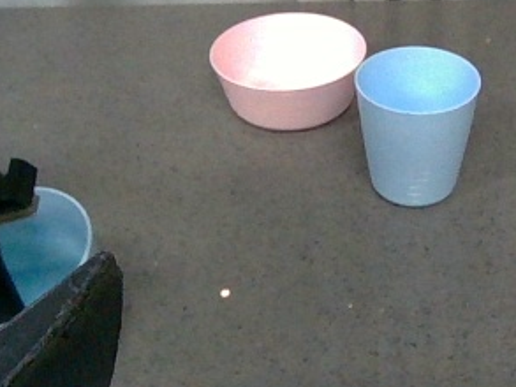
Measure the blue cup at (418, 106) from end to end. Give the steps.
Physical size ≈ 10.4 cm
Endpoints: (418, 46), (418, 204)
Apparent size = 204 - 46 = 158 px
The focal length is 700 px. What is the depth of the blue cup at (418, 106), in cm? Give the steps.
Depth = focal length · physical size / apparent size = 700 · 10.4 / 158 = 46.1 cm
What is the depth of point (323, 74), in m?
0.588
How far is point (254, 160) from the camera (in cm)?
49.7
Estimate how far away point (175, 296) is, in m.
0.394
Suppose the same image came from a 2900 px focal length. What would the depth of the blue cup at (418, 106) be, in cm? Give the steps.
Depth = focal length · physical size / apparent size = 2900 · 10.4 / 158 = 190.9 cm
